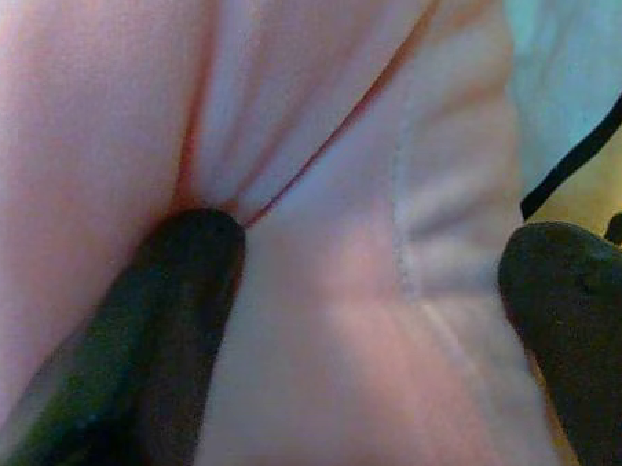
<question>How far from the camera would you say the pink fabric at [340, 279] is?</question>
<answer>103 mm</answer>
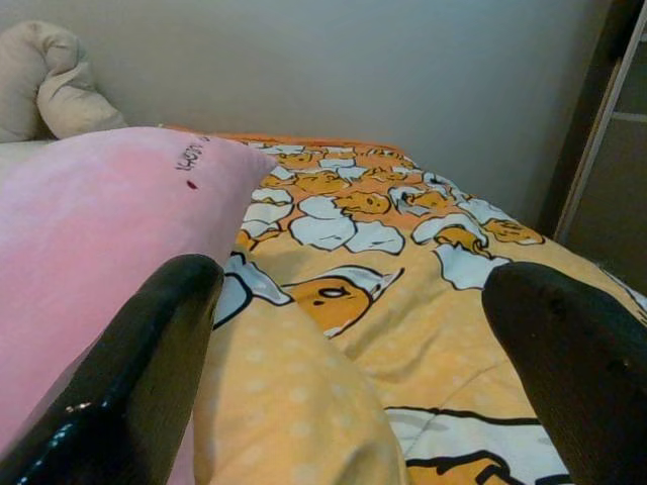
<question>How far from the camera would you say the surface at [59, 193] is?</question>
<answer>273 mm</answer>
